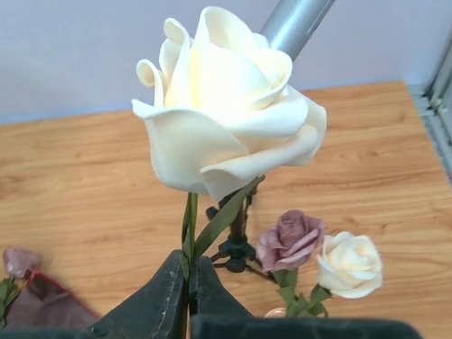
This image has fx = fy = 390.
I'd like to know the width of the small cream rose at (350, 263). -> 4.1 cm
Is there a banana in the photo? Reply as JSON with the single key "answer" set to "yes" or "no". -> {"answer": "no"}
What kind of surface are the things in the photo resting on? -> A light wood-grain tabletop
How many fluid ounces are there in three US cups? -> There are 24 US fluid ounces in three US cups.
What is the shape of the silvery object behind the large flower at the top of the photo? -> A cylinder, like a tube
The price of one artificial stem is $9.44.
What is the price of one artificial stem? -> $9.44
